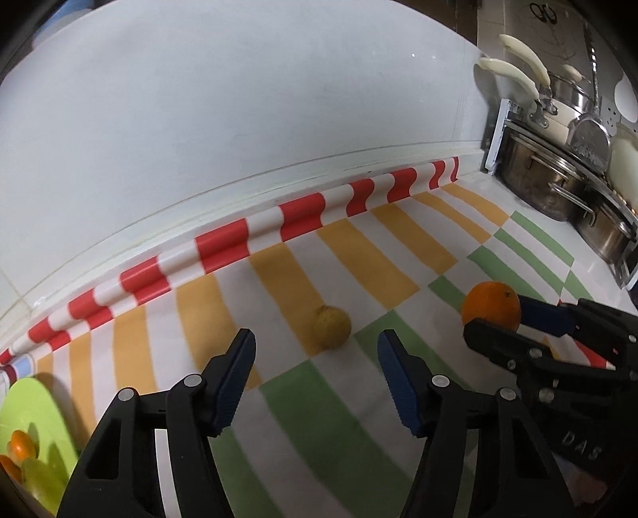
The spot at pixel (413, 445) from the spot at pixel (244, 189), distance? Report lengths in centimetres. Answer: 22.7 cm
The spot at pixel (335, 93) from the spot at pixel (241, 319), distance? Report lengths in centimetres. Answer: 20.9 cm
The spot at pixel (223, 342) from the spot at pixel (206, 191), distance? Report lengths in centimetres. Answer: 12.0 cm
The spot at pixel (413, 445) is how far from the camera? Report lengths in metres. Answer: 0.108 m
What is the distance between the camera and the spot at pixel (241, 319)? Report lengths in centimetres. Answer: 17.1 cm
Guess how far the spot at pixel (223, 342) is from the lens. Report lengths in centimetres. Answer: 15.7 cm
